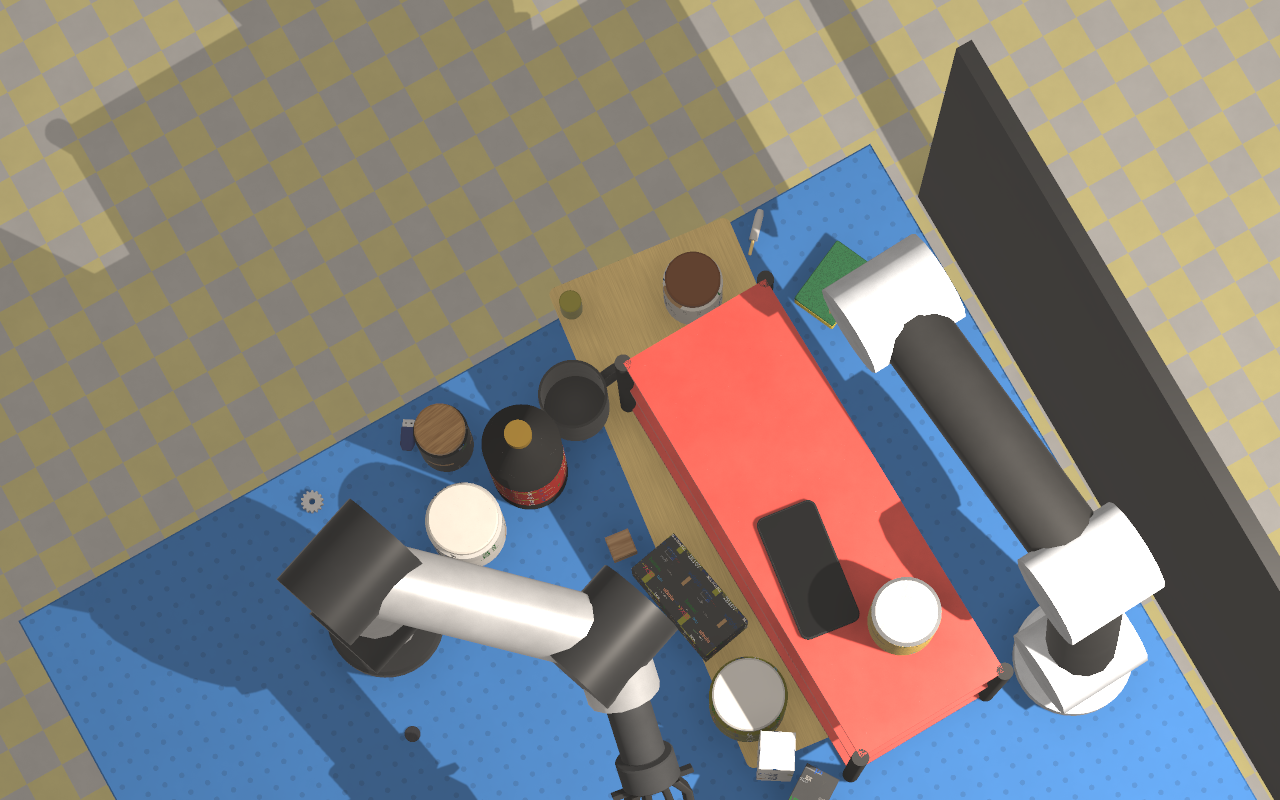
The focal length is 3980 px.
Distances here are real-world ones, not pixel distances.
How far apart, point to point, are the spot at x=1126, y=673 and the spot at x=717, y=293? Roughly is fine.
around 63 cm
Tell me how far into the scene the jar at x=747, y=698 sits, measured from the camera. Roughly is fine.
around 444 cm
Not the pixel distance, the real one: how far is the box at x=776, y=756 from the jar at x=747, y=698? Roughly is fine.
around 10 cm
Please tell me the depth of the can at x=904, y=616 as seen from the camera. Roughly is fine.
around 418 cm
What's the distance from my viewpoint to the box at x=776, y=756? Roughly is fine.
around 436 cm
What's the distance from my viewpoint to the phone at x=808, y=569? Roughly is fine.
around 429 cm
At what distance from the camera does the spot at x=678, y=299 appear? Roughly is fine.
around 453 cm
